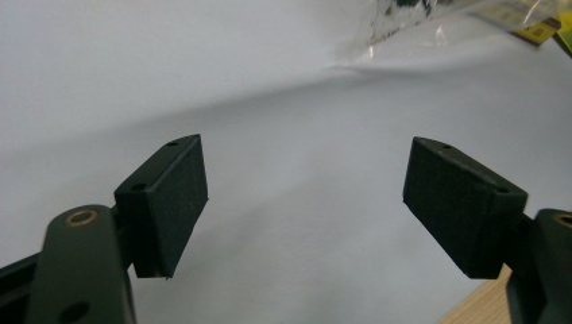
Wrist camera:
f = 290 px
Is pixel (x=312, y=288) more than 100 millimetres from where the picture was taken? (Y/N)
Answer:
Y
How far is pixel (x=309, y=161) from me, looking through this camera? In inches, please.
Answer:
6.5 inches
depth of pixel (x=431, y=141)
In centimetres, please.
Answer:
10.4 centimetres
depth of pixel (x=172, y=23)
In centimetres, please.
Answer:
19.3 centimetres
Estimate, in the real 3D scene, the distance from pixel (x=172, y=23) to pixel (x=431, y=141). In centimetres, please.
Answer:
17.7 centimetres
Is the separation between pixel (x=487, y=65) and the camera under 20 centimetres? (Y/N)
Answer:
N
